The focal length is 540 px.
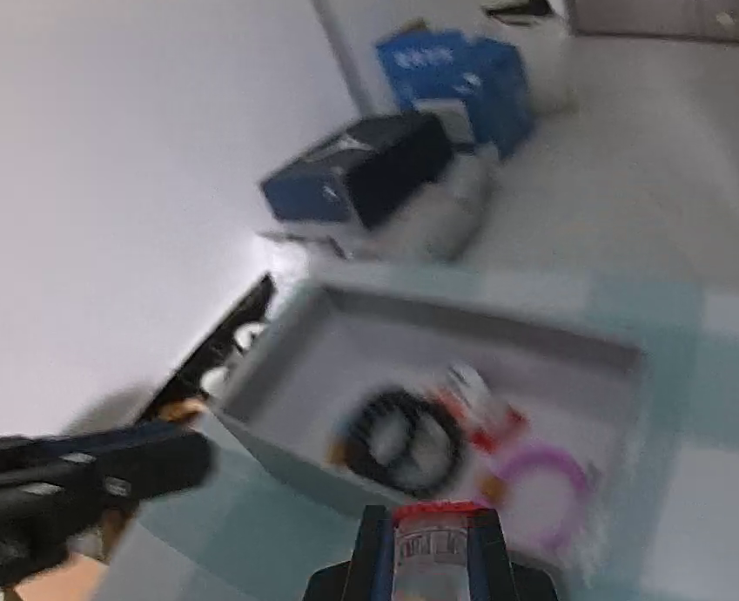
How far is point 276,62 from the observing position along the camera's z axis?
112.2 centimetres

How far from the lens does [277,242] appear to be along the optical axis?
1138 mm

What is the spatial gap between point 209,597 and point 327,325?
16.5cm

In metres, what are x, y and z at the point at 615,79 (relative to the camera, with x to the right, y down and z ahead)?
(0.811, -0.793, 1.601)

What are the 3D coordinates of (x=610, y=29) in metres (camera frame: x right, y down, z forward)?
(1.025, -1.271, 2.026)

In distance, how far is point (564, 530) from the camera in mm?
200

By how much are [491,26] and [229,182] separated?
830mm

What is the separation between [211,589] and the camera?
0.803 ft

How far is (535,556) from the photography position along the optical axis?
14.6 centimetres

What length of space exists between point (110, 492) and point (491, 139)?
4.356 feet

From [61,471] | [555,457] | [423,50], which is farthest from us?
[423,50]

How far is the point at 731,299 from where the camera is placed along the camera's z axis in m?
0.255

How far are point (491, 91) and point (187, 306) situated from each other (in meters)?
0.878

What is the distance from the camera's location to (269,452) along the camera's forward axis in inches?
9.48

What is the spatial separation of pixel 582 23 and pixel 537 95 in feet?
3.477

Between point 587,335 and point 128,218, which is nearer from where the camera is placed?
point 587,335

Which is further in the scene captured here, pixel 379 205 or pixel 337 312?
pixel 379 205

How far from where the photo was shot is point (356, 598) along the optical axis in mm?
75

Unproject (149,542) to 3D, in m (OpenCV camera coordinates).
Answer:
(-0.139, 0.140, 0.284)

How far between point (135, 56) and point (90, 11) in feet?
0.447

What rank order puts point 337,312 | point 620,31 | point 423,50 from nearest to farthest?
point 337,312 → point 423,50 → point 620,31

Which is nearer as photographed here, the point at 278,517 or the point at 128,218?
the point at 278,517

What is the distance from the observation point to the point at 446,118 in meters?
1.347
